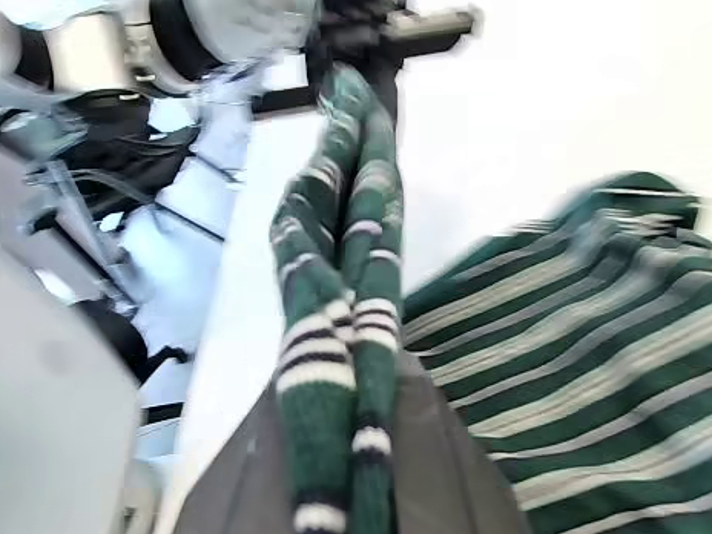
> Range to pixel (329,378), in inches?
2.6
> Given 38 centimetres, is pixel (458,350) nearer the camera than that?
Yes.
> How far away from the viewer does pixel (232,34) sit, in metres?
0.333
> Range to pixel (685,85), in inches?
12.3
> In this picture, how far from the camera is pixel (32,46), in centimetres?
34.3
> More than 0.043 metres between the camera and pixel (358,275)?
Yes.
